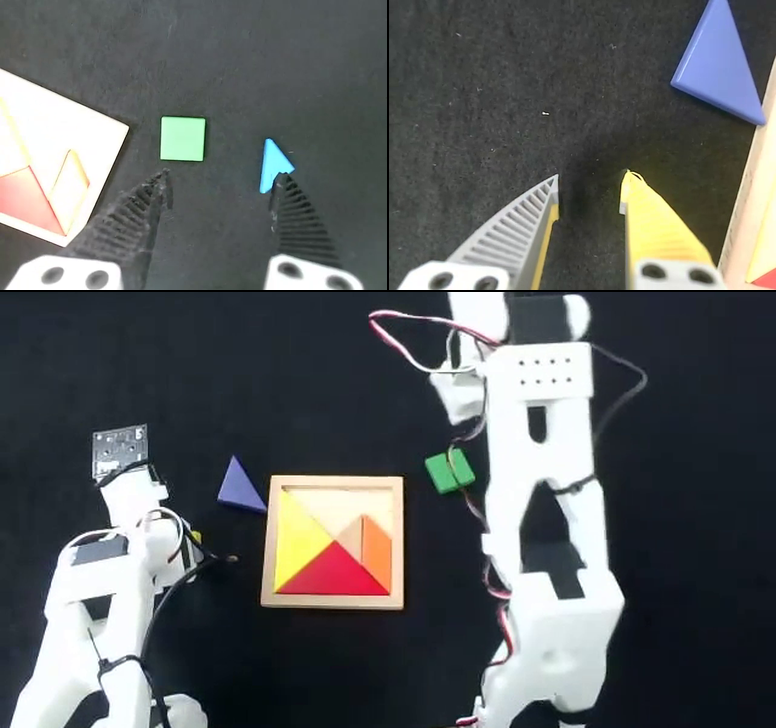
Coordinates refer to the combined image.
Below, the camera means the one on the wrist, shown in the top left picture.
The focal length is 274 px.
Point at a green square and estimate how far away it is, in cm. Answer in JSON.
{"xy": [183, 139], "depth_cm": 22.7}
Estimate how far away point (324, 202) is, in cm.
25.4
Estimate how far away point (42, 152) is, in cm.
22.9
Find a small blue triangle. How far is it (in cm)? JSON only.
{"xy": [272, 164], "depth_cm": 23.4}
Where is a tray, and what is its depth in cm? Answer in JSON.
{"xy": [90, 130], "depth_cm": 22.9}
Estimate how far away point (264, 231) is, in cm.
25.7
